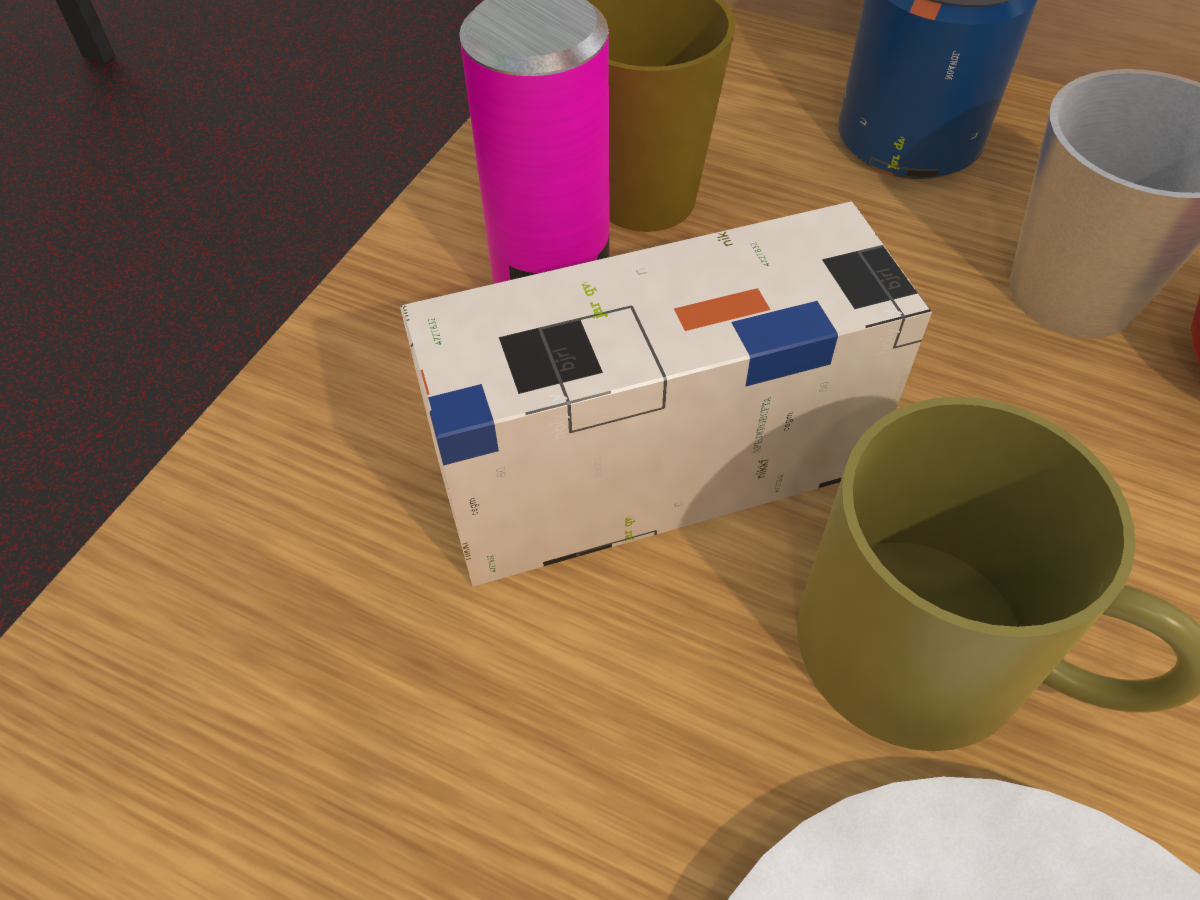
[request] Which is at a greater distance from the camera, the surface at x=650, y=238 or the cup at x=1104, y=219? Use a full sentence.
[reply] Ranking the surface at x=650, y=238 and the cup at x=1104, y=219 by depth, the farther comes out as the surface at x=650, y=238.
[request] The surface at x=1025, y=98 vs the can at x=540, y=131, which is nearer the lens? Use a full sentence.
[reply] Between the surface at x=1025, y=98 and the can at x=540, y=131, the one closer to the camera is the can at x=540, y=131.
[request] Need depth of the mug at x=980, y=554 from the camera. Use a full sentence.
[reply] The estimated depth of the mug at x=980, y=554 from the camera is 0.356 m.
[request] please estimate depth for the surface at x=626, y=765
Use a full sentence.
[reply] The depth of the surface at x=626, y=765 is 0.326 m.
[request] What's the range from the camera to the surface at x=128, y=591? Use a full sentence.
[reply] The range from the camera to the surface at x=128, y=591 is 0.366 m.
[request] Need to know if the surface at x=291, y=49 is further from the camera than the surface at x=312, y=362. (yes/no)
[reply] yes
[request] Let me check the distance from the cup at x=1104, y=219 to the surface at x=312, y=362. Use a full sentence.
[reply] The cup at x=1104, y=219 and the surface at x=312, y=362 sit about 0.329 m from each other.
